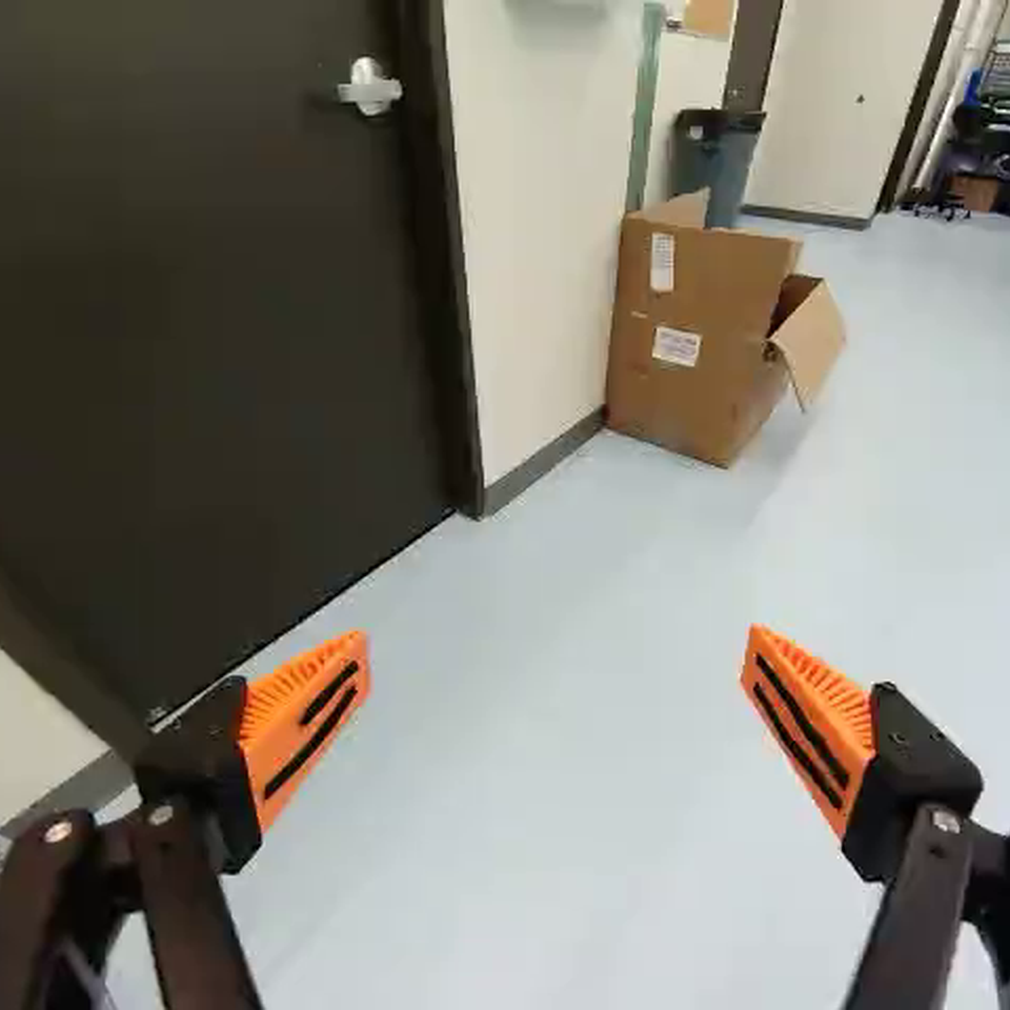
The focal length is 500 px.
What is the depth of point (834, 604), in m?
1.25
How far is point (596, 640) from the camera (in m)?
1.18
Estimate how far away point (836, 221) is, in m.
4.80
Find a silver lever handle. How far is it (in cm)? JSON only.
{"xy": [373, 89], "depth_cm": 81.0}
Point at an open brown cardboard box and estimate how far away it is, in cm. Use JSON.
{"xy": [695, 348], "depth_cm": 151.9}
